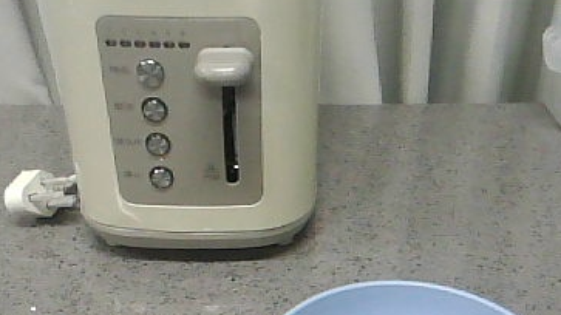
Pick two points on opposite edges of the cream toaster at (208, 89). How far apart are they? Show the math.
Actual span ≈ 14.1 cm
Opposite edges: (59, 85), (317, 92)
Span in the image = √((317 − 59)² + (92 − 85)²) = 258 px
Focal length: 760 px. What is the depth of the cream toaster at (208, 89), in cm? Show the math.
Depth = focal length × actual span ÷ span in the image = 760 × 14.1 ÷ 258 = 41.5 cm
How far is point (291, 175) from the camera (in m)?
0.45
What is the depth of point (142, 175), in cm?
43.4
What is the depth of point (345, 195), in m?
0.55
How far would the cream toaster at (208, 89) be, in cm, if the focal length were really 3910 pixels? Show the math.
Depth = focal length × actual span ÷ span in the image = 3910 × 14.1 ÷ 258 = 213.7 cm
